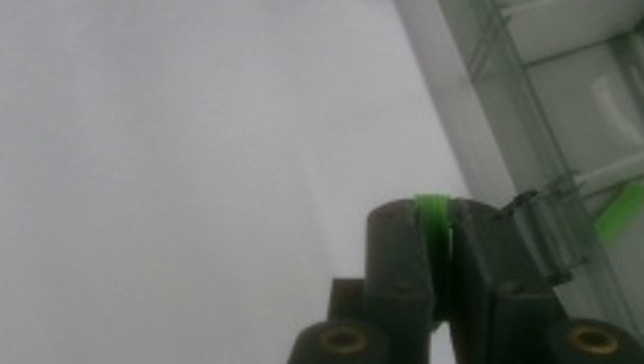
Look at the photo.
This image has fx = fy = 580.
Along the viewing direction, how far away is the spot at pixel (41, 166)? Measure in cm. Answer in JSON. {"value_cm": 18.8}
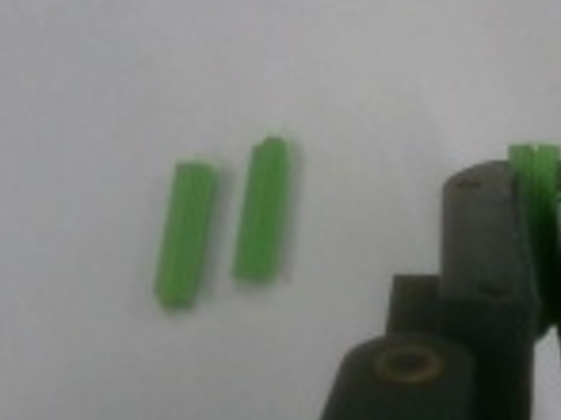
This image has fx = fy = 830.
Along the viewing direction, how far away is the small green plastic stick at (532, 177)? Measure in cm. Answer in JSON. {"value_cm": 9.0}
